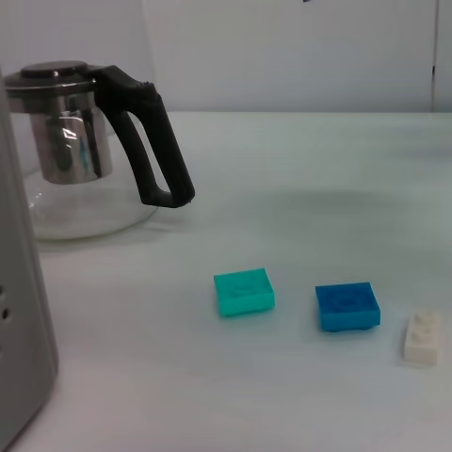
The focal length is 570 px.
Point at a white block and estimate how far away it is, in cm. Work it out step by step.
Position in the image: (421, 346)
Opposite edges: (407, 334), (438, 339)
Span in the image = sqrt((438 - 407)**2 + (339 - 334)**2) = 31 px
True span ~ 1.5 cm
Distance from the camera = focal length * true span / span in the image = 570 * 1.5 / 31 = 27.6 cm
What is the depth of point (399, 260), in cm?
38.1
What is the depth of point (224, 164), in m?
0.595
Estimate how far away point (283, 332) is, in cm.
31.0
